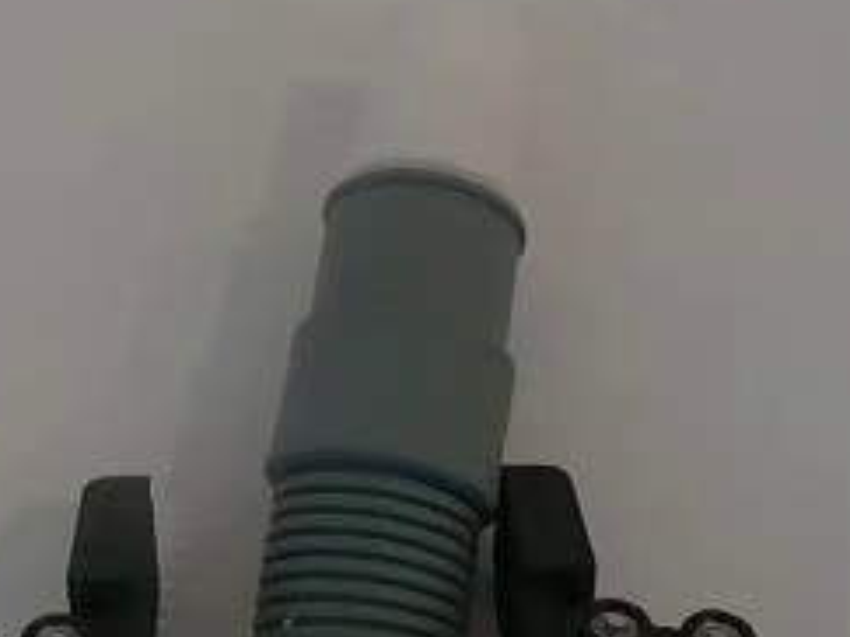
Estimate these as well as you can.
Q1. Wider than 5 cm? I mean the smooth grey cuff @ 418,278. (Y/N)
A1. N

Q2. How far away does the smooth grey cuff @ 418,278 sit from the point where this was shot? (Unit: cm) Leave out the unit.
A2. 16.7

